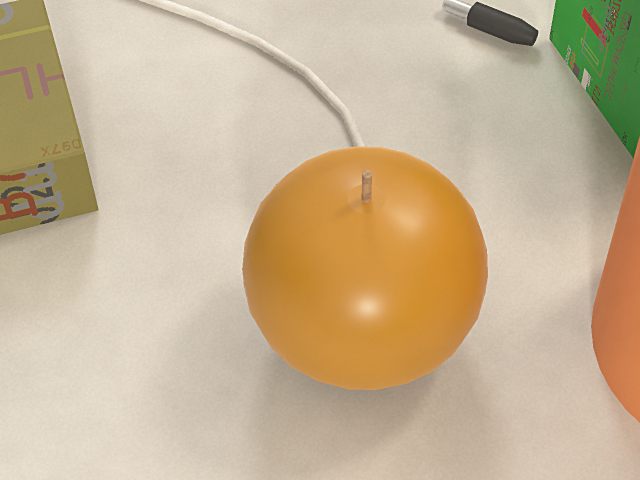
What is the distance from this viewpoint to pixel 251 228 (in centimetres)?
36.3

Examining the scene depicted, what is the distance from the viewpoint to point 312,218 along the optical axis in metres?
0.345

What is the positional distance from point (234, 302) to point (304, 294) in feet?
0.210

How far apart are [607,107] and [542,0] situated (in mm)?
59

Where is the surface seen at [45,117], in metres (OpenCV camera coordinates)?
(-0.083, -0.037, 0.407)

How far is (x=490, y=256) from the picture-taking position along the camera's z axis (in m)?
0.411

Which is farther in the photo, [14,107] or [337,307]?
[14,107]

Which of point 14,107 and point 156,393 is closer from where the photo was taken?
point 156,393

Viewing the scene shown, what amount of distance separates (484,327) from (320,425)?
58 millimetres

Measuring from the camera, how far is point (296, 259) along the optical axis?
343 mm

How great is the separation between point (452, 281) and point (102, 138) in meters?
0.149

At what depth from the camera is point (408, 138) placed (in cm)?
43.9

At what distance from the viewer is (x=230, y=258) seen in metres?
0.412

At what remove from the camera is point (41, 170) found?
0.400 metres

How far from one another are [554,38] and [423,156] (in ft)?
0.223

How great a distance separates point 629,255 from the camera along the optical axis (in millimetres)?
345

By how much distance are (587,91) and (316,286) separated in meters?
0.153

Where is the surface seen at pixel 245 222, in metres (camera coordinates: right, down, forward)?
(-0.023, -0.005, 0.420)

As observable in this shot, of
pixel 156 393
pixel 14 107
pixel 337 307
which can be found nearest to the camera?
pixel 337 307

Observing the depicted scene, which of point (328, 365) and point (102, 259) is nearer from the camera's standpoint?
point (328, 365)

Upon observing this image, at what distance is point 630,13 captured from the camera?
0.404 metres

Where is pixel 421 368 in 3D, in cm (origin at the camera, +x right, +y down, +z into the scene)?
(2.7, 3.4, 35.6)

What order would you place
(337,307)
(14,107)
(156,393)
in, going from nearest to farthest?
(337,307), (156,393), (14,107)
